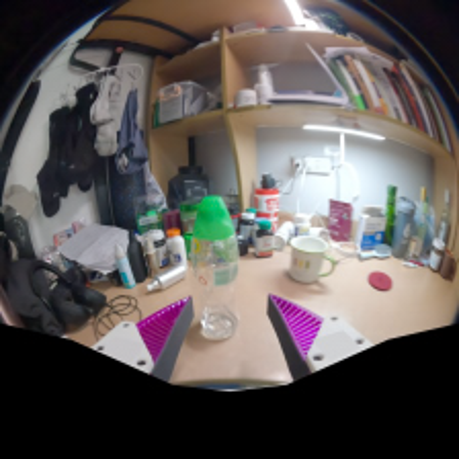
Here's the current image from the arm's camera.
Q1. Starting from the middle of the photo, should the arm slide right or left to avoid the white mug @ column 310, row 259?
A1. left

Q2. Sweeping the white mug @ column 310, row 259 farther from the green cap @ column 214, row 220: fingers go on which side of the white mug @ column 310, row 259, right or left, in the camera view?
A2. left

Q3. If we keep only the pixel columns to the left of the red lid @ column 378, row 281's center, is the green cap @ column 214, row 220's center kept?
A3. yes

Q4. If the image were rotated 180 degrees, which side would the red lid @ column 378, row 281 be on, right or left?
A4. left

